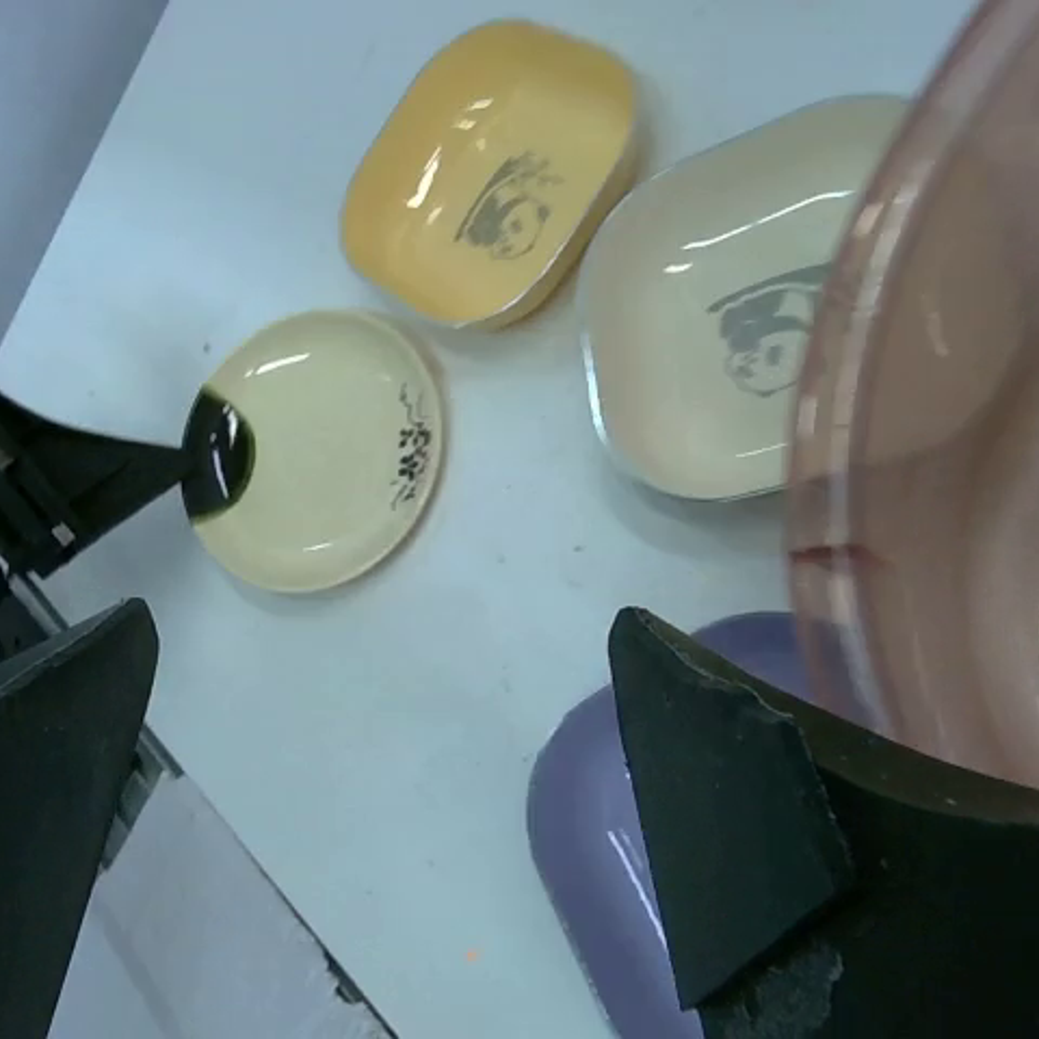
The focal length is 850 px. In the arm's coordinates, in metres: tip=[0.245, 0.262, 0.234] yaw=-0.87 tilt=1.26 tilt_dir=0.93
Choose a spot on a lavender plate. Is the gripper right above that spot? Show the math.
Lavender plate: at (581, 810)
Spot straight below the gripper: (724, 717)
Offset right in the picture ~ -0.053 m
Offset up in the picture ~ -0.035 m
Picture right, in the arm's axes = (cos(yaw), sin(yaw)) = (cos(-0.87), sin(-0.87)) = (0.645, -0.764)
Picture up, in the arm's axes = (-sin(yaw), cos(yaw)) = (0.764, 0.645)
Move = offset right * picture right + offset up * picture up = -0.053 * (0.645, -0.764) + (-0.035) * (0.764, 0.645) = (-0.061, 0.018) m
Target = tip + move = (0.245, 0.262) + (-0.061, 0.018) = (0.184, 0.280) m
Distance to move = sqrt((-0.061)**2 + 0.018**2) = 0.064 m
Lined up (within 0.02 m)? 0.064 >= 0.02, so no
